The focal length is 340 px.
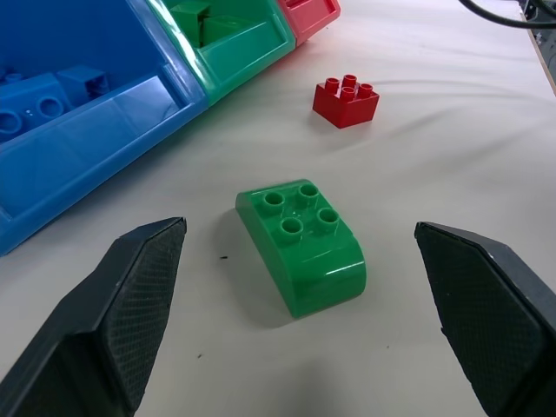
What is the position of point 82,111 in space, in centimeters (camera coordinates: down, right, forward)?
(-3.7, -7.3, 12.7)

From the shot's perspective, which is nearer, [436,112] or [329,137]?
[329,137]

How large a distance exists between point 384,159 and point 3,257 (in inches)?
7.27

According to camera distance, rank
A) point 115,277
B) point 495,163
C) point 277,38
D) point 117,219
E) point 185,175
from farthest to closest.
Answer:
1. point 277,38
2. point 495,163
3. point 185,175
4. point 117,219
5. point 115,277

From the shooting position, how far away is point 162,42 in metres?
0.156

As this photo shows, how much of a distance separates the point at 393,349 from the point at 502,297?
0.056 metres

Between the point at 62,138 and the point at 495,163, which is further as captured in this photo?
the point at 495,163

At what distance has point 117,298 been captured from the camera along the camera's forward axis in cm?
6.1

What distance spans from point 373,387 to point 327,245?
1.86 inches

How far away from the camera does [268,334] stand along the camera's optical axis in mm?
114

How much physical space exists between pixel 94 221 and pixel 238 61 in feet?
0.393

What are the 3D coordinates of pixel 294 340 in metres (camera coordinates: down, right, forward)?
(0.043, 0.006, 0.113)

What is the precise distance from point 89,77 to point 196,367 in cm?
14.7

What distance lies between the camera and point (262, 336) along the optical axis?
11.3 cm

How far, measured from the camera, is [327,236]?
12.6 centimetres

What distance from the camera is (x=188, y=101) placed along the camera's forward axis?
16.0 cm

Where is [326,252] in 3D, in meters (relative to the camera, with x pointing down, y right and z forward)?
(0.015, 0.017, 0.121)

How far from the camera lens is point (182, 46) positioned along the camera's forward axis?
16.5 centimetres

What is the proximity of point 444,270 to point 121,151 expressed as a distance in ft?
0.394

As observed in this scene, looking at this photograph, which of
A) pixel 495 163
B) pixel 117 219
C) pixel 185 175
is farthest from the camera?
pixel 495 163

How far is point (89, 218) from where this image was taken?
0.144 metres

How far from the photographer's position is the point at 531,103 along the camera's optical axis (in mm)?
273

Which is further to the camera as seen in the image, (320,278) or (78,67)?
(78,67)
